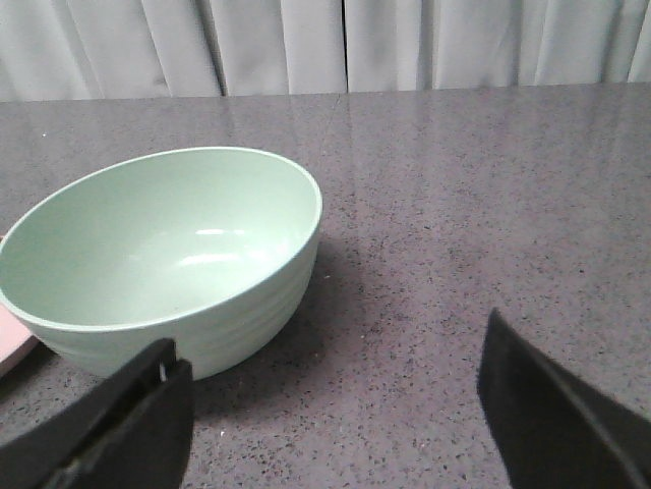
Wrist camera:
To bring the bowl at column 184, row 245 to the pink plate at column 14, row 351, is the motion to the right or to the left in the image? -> Left.
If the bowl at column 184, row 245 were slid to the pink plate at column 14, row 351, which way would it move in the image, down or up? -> Down.
